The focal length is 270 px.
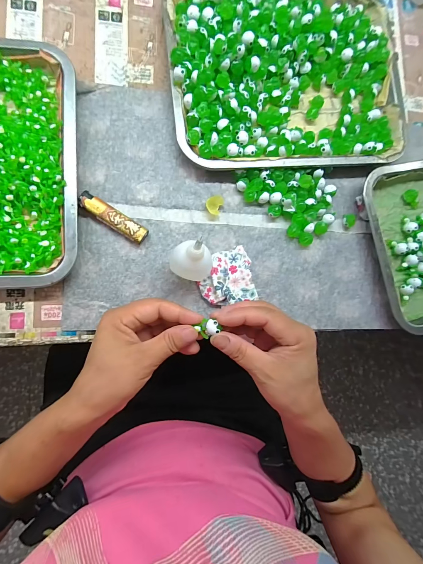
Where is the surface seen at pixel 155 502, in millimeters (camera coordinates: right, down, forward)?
(-46, 182, 229)

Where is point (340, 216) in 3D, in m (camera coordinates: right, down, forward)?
(0.165, -0.084, 0.355)

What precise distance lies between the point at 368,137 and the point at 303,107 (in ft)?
0.303

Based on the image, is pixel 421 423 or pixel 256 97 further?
pixel 421 423

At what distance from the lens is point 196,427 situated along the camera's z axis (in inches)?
13.95

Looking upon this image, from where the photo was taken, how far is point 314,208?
1.107 feet

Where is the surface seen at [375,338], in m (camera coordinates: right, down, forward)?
(0.610, 0.210, 1.045)

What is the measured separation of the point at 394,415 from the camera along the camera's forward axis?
104.1cm

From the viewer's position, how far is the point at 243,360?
24.7cm

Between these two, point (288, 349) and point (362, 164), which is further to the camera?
point (362, 164)

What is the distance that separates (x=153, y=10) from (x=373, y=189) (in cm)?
35.2

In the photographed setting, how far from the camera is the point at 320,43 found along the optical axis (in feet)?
1.119

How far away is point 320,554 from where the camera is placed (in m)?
0.225

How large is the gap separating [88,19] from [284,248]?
359mm

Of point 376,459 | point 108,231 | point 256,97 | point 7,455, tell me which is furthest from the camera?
point 376,459

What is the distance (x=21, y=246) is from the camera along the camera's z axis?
0.271 m

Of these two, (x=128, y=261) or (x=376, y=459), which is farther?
(x=376, y=459)

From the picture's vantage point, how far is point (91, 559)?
0.584ft

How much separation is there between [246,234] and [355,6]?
0.346 metres

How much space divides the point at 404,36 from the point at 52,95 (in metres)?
0.481

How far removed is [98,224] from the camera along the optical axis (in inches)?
11.82

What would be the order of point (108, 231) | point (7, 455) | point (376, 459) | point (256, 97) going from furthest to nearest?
point (376, 459) → point (256, 97) → point (108, 231) → point (7, 455)

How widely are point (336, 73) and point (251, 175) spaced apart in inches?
7.19
